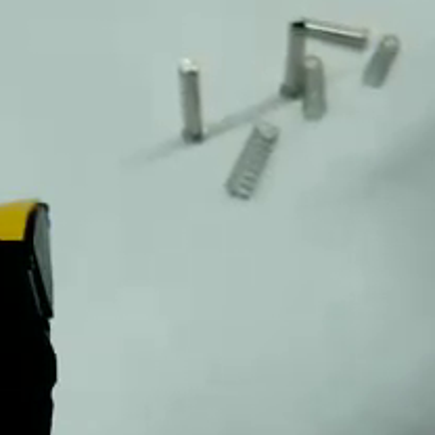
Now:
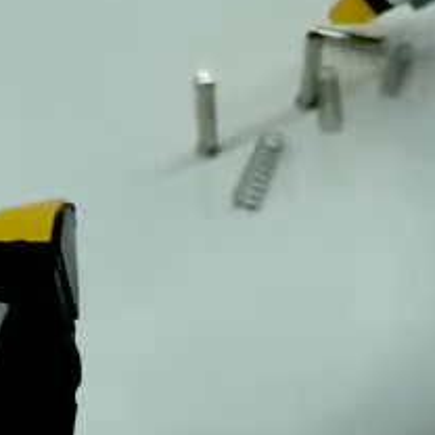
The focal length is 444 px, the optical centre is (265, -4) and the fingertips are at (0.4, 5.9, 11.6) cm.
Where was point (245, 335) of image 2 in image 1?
[232, 321]
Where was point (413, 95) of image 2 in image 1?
[398, 84]
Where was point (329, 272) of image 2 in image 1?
[314, 260]
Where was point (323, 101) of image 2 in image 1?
[307, 90]
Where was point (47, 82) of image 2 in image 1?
[39, 72]
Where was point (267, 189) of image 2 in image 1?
[259, 179]
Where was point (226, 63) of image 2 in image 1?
[213, 53]
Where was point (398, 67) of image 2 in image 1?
[383, 58]
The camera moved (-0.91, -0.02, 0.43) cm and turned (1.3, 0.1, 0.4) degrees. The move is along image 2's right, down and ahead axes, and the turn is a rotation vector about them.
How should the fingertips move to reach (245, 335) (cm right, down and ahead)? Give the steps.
Match in image 1: (232, 321)
Lens distortion: too large to triangulate
Depth by eye ≈ 16.1 cm
Right of the camera ≈ -0.9 cm
Down from the camera ≈ 15.7 cm
From the fingertips = (right, down, depth) - fingertips = (-0.9, 15.7, 16.1) - (0.4, 5.9, 11.6) = (-1.3, 9.8, 4.5) cm
Is that point where the fingertips would close? no
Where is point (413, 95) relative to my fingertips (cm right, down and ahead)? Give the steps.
Match in image 1: (398, 84)
Lens distortion: large, but it mostly cancels out here
Without the rotation = (398, 84) rotated by (-1.3, -0.1, -0.4) degrees = (398, 94)
Parallax in x = 398 - 413 = -15 px
Pixels from centre = 398 - 265 = 133 px
Depth = (focal length × move right - pixels from centre × move ahead) / parallax = (444 × (-0.91) - 133 × 0.43) / (-15) = (-404.04 - 57.19) / (-15) = -461.23 / (-15) = 30.7 cm
Right of the camera ≈ 10.8 cm
Down from the camera ≈ 7.2 cm
From the fingertips = (right, down, depth) - fingertips = (10.8, 7.2, 30.7) - (0.4, 5.9, 11.6) = (10.4, 1.3, 19.1) cm
Is that point where the fingertips would close? no
